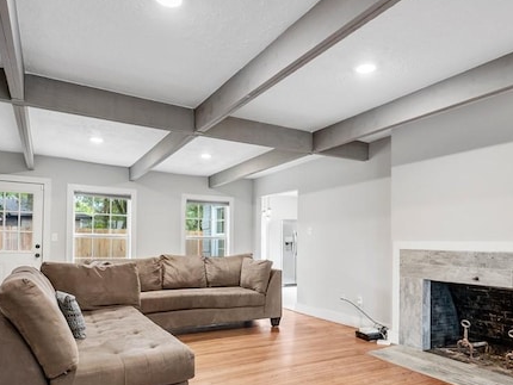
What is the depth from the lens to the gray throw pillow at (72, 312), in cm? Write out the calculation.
Opposite edges: (59, 290), (82, 339)
True span across the line of sight ≈ 36.0 cm
Span in pixels = √((82 - 59)² + (339 - 290)²) = 54 px
Focal length ≈ 380 px
Depth = focal length × true span / span in pixels = 380 × 36.0 / 54 = 253.3 cm
